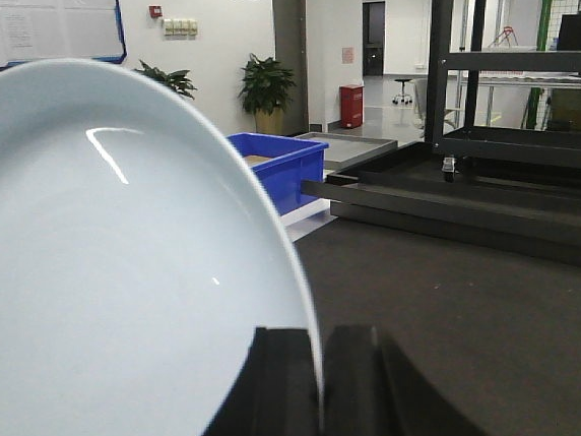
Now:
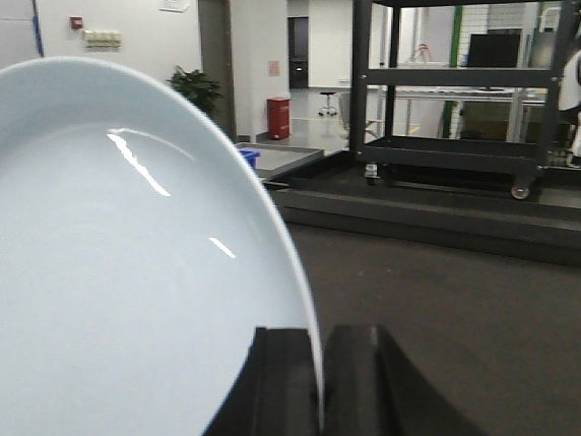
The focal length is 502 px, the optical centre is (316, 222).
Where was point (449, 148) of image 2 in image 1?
[538, 141]
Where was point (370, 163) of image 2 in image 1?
[448, 156]
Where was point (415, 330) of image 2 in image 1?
[501, 361]
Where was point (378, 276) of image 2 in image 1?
[456, 290]
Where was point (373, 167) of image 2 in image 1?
[451, 160]
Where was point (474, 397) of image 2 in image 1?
out of view
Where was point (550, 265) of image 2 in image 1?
out of view
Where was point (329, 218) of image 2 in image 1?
[401, 219]
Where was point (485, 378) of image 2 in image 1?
out of view
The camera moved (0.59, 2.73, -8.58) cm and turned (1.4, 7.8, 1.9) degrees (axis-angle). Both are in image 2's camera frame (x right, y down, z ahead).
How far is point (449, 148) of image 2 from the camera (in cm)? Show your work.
Match in image 1: (538, 141)
Lens distortion: small
Corrected for the turn = (538, 141) rotated by (-1.4, -7.8, -1.9) degrees = (457, 151)
Parallax in x = 457 - 449 = 8 px, too small to triangulate
Depth ~ 183.5 cm
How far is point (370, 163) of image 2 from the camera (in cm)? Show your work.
Match in image 1: (448, 156)
Lens distortion: small
Corrected for the turn = (448, 156) rotated by (-1.4, -7.8, -1.9) degrees = (375, 167)
Parallax in x = 375 - 370 = 5 px, too small to triangulate
Depth ~ 176.3 cm
